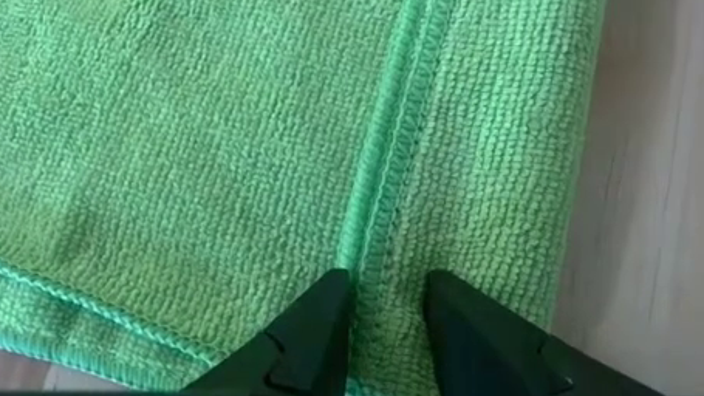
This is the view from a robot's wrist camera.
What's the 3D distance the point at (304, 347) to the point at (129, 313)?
6.2 cm.

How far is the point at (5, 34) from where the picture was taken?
13.8 cm.

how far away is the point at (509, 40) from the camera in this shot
11.6 cm.

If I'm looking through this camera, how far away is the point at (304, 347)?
6.9 cm.

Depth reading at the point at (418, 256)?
10.8 cm.

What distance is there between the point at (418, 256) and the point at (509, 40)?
5.4 cm.

